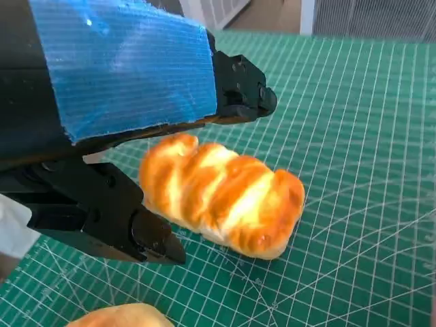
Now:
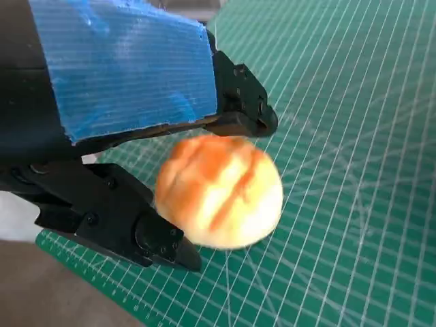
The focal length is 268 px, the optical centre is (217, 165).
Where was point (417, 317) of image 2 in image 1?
out of view
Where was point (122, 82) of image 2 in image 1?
on the gripper
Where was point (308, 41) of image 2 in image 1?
[248, 143]
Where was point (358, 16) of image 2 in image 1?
[302, 113]
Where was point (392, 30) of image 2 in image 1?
[336, 137]
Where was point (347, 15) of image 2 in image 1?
[290, 111]
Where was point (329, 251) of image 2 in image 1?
out of view
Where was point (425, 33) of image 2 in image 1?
[369, 144]
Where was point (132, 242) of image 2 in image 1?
on the gripper
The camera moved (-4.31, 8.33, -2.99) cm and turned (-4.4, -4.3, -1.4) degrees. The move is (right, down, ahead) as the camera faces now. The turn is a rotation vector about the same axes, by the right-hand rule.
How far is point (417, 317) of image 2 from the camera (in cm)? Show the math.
In image 1: out of view, so can't triangulate
Depth by eye ≈ 12.9 cm
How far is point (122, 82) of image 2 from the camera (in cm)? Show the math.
In image 1: it moves with the camera, so can't triangulate
Depth by eye ≈ 6.0 cm
